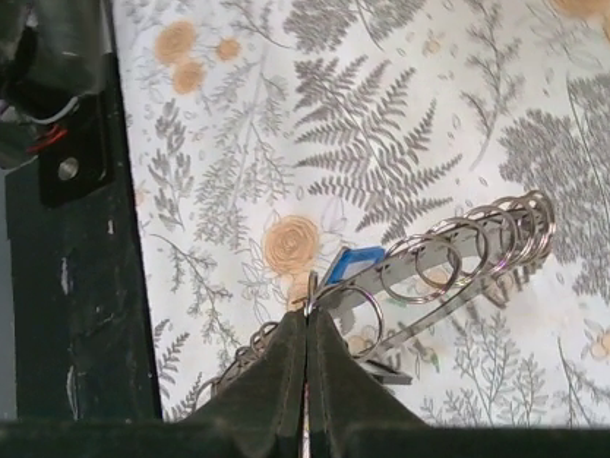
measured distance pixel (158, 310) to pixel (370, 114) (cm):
19.7
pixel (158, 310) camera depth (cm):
39.9
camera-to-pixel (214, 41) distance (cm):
45.9
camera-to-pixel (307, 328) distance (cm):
12.9
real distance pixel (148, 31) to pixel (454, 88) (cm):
27.4
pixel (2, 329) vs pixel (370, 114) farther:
pixel (2, 329)
